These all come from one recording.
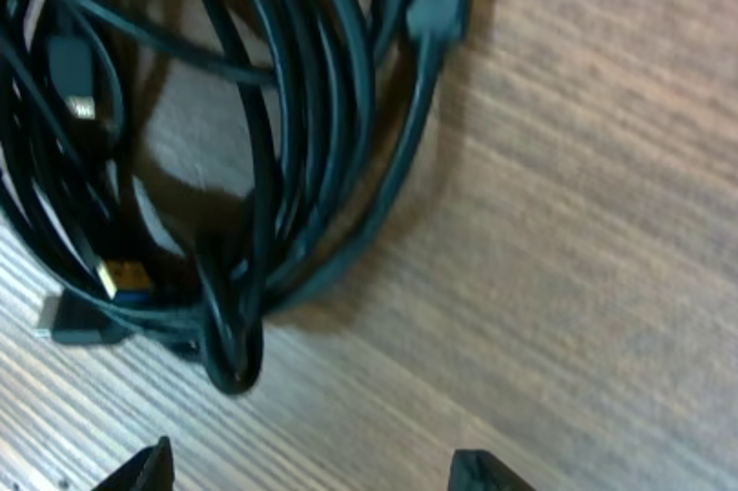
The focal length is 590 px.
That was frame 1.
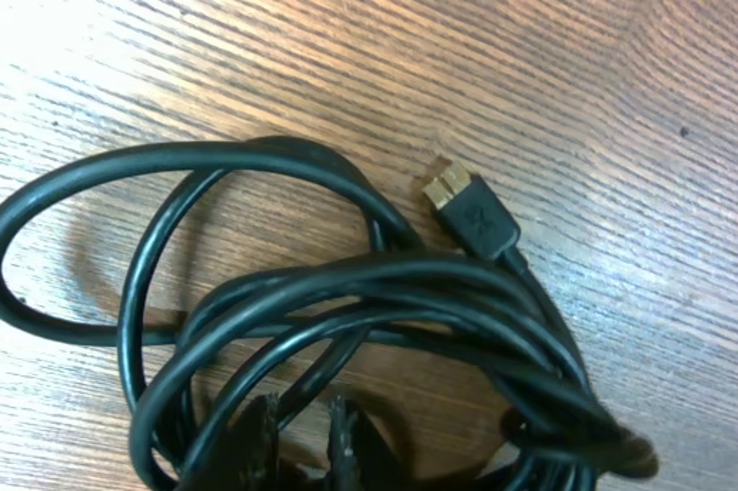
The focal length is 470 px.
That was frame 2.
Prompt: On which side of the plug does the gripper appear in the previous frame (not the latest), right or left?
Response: right

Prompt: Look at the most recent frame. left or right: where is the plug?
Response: right

